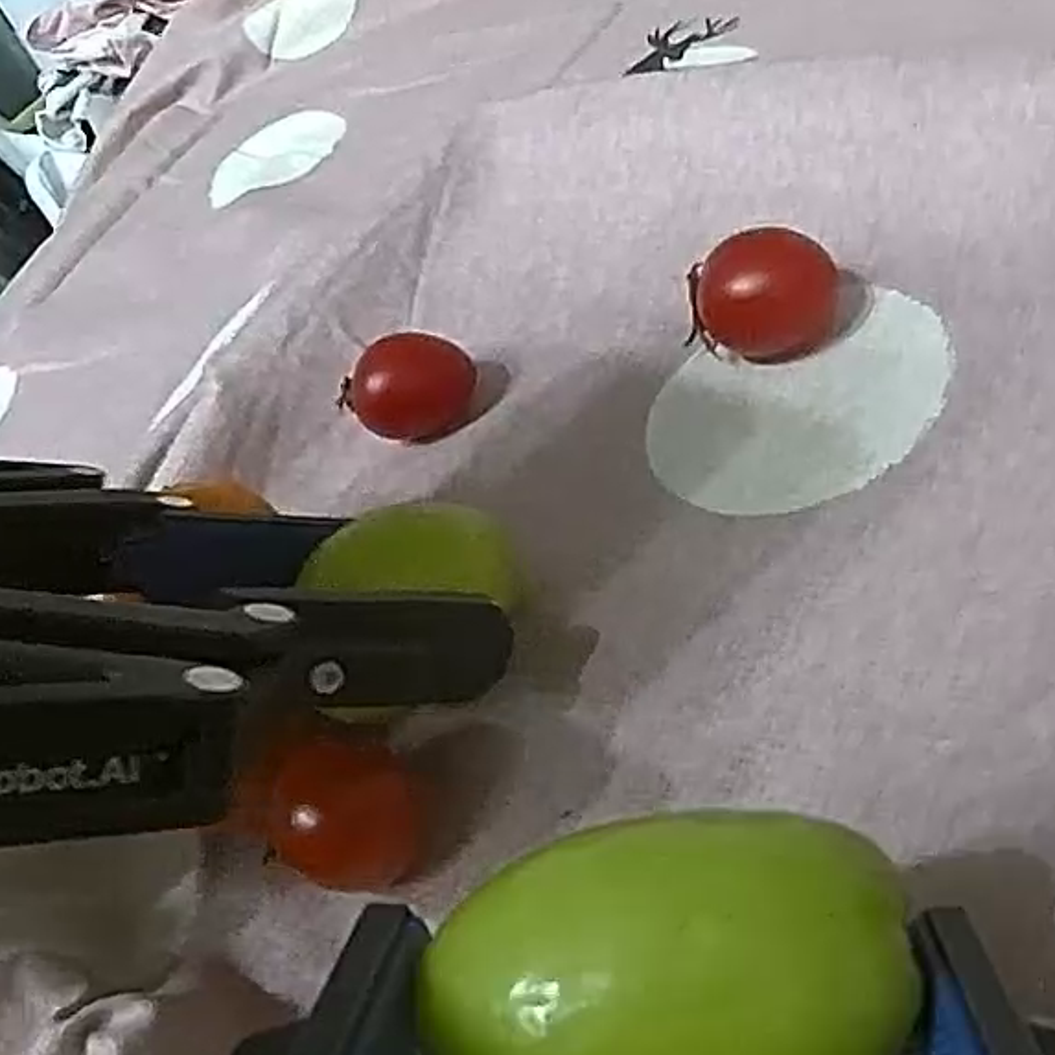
1. Is the breadth of the cherry tomato at (766, 297) smaller than 4.7 cm? (Y/N)
Y.
2. Which is the closer of the two, the green fruit at (654, 987) or the cherry tomato at (766, 297)?
The green fruit.
